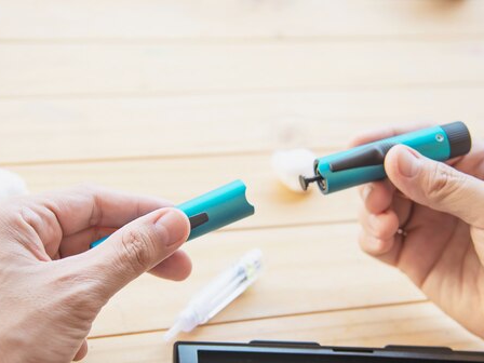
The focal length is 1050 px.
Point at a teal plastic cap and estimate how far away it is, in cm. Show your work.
Position in the image: (217, 209)
Endpoints: (190, 220), (245, 196)
Size in the image = √((245 - 190)² + (220 - 196)²) = 60 px
Actual size ≈ 3.2 cm
Distance = focal length · actual size / size in the image = 1050 · 3.2 / 60 = 56.0 cm
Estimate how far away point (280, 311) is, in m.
0.63
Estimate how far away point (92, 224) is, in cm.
59.6
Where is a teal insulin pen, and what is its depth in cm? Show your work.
Position in the image: (377, 150)
Endpoints: (301, 180), (468, 133)
Size in the image = √((468 - 301)² + (180 - 133)²) = 173 px
Actual size ≈ 9.8 cm
Distance = focal length · actual size / size in the image = 1050 · 9.8 / 173 = 59.5 cm
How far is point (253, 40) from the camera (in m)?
0.78
